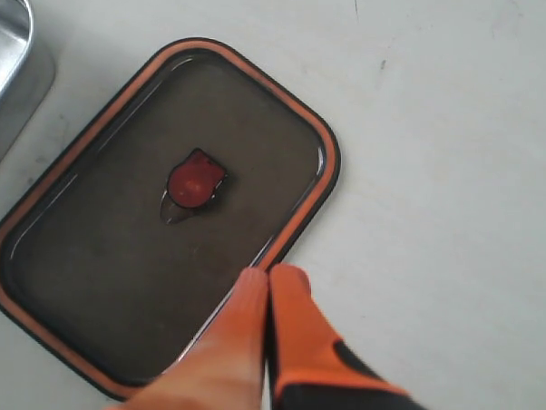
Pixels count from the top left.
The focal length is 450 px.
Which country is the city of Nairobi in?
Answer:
Nairobi is in Kenya.
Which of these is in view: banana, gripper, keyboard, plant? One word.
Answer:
Gripper
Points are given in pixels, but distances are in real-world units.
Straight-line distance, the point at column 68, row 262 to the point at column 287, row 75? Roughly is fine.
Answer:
20 cm
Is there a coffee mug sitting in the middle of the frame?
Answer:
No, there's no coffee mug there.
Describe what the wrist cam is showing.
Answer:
Orange gripper fingers are over a light surface, next to a dark rectangular tray-like item with an orange rim and a small red object on it, with part of a metal container at the upper left.
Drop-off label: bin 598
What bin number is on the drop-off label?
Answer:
Bin 598
